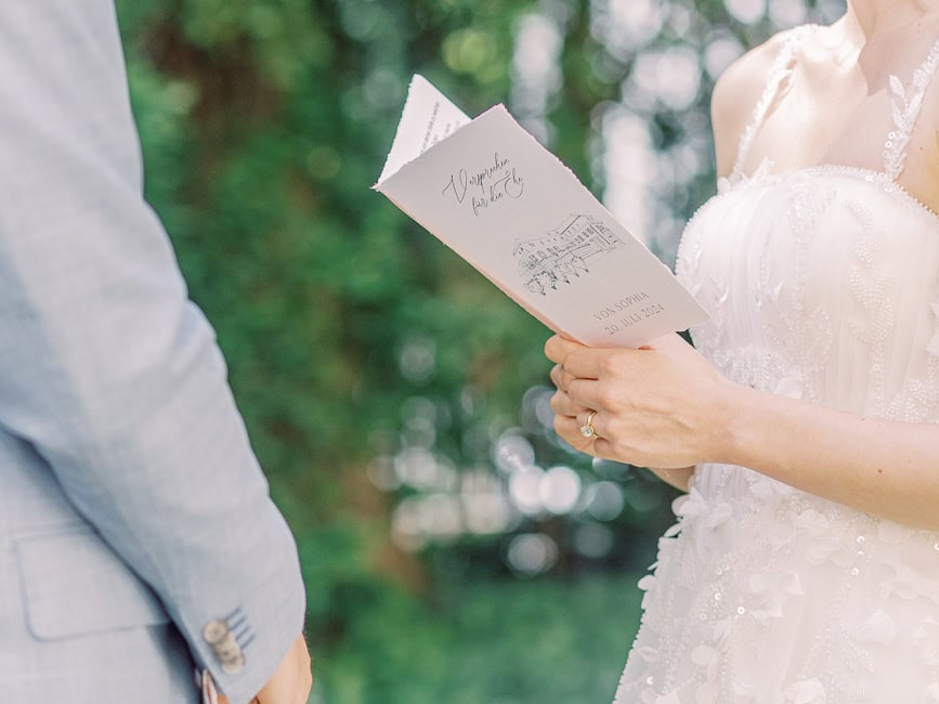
### Depth of the folded paper booklet seen at (529, 225) from the viewer?
Roughly 1.1 meters.

### wondering how long the folded paper booklet seen at (529, 225) is
Roughly 0.2 meters.

